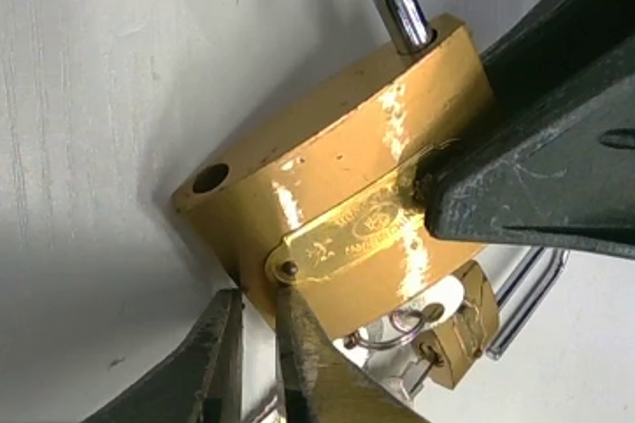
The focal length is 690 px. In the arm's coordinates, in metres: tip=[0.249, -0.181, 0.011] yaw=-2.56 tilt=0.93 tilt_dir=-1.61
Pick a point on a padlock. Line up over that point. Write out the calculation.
Padlock: pixel (304, 206)
Where the gripper would land: (256, 303)
Gap right in the image ~ 0.003 m
Gap up in the image ~ 0.022 m
Image right, in the arm's axes = (cos(yaw), sin(yaw)) = (cos(-2.56), sin(-2.56)) = (-0.836, -0.549)
Image up, in the arm's axes = (-sin(yaw), cos(yaw)) = (0.549, -0.836)
Move = gap right * image right + gap up * image up = 0.003 * (-0.836, -0.549) + 0.022 * (0.549, -0.836) = (0.010, -0.020) m
New position = tip + move = (0.249, -0.181) + (0.010, -0.020) = (0.259, -0.201) m
Distance to move = sqrt(0.010**2 + (-0.020)**2) = 0.022 m
Lined up before moving (within 0.02 m)? 0.022 >= 0.02, so no
